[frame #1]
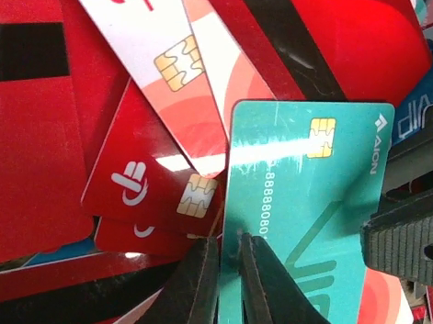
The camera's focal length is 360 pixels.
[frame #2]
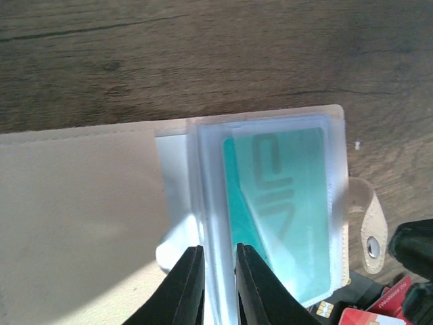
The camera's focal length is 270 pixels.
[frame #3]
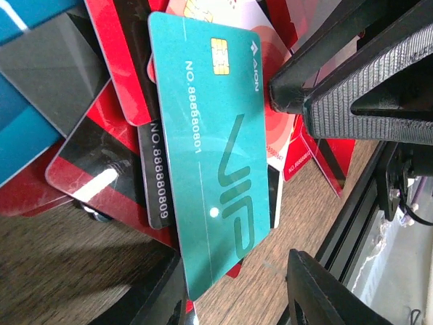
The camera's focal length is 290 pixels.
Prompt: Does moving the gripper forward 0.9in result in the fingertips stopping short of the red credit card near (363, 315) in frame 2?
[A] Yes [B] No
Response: [A]

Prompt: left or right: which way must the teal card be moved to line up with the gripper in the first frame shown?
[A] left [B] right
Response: [A]

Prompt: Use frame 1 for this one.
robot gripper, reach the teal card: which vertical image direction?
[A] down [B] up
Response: [B]

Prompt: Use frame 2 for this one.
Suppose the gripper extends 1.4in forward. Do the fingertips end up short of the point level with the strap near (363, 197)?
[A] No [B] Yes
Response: [B]

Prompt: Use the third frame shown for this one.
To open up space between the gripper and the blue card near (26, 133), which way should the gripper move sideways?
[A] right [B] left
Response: [A]

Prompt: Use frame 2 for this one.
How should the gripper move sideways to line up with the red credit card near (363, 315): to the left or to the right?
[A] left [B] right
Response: [B]

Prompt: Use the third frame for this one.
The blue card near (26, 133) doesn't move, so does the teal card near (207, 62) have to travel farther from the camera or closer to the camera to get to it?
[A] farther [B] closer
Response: [B]

